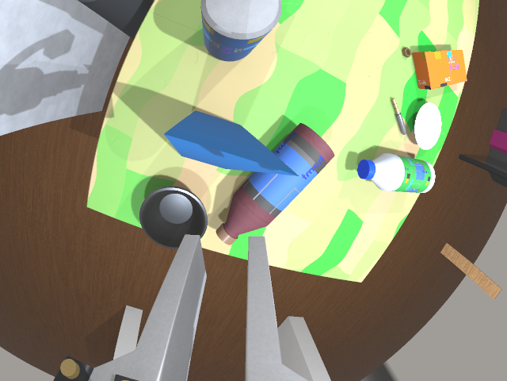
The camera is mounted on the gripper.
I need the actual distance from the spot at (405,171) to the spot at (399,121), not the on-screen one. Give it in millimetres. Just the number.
92
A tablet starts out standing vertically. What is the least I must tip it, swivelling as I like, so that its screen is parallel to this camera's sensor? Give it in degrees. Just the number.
65
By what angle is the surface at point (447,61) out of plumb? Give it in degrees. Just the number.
90
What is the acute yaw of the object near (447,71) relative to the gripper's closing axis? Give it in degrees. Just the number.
19
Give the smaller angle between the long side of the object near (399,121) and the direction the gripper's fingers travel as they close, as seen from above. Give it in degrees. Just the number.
56
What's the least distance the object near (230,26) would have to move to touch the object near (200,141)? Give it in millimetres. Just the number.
72
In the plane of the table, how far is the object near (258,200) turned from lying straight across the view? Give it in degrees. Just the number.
46
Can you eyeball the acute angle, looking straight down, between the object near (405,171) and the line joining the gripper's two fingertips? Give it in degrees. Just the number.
6
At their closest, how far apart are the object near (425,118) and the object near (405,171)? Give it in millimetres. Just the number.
20
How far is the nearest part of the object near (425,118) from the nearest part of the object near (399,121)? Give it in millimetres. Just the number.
15
